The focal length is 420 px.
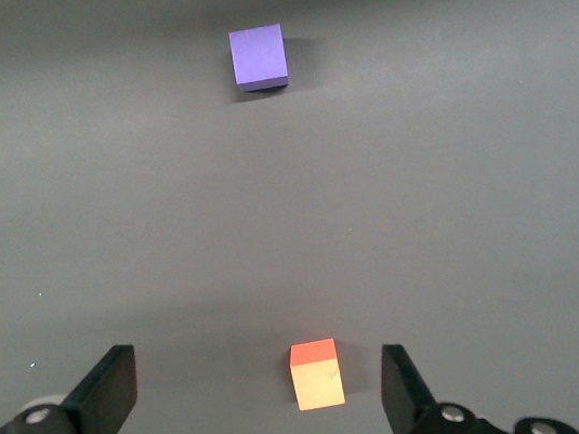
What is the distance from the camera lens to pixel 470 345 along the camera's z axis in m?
0.591

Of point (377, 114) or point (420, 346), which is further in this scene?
point (420, 346)

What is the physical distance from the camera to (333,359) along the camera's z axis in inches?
21.35

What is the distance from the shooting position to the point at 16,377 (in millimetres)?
620

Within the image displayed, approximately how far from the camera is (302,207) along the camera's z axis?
0.570 m

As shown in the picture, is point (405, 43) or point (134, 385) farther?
point (405, 43)

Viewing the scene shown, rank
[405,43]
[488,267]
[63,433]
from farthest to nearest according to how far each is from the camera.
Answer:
[488,267]
[405,43]
[63,433]

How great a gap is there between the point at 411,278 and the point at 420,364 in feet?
0.413

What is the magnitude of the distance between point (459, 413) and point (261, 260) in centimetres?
48.5

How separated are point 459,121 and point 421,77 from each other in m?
0.076

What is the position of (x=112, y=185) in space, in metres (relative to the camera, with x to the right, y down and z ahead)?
(-0.247, -0.044, 0.574)

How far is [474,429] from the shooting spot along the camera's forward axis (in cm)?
10.1

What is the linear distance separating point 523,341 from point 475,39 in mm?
412

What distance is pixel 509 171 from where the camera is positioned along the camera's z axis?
0.556m

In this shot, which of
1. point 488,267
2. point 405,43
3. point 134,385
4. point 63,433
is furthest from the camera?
point 488,267

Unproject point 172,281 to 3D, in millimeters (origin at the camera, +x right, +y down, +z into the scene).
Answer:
(-166, 92, 591)

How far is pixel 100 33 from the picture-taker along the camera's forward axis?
0.546 m

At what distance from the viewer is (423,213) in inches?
22.31

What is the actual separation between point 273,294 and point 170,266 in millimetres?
150

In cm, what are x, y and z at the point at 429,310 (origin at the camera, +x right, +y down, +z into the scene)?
(19.3, 12.9, 58.5)

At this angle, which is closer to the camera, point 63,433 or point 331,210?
point 63,433

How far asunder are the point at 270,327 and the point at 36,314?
0.346 meters

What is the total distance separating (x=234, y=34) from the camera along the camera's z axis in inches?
19.30
